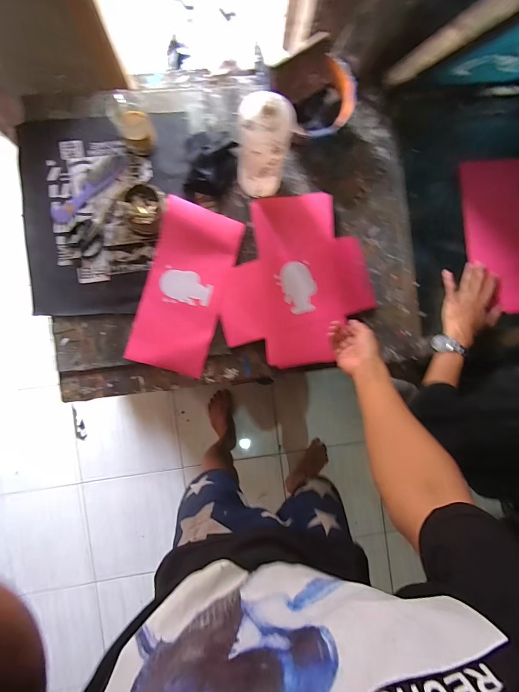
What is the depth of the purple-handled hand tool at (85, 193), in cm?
68.5
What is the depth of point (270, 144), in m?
0.570
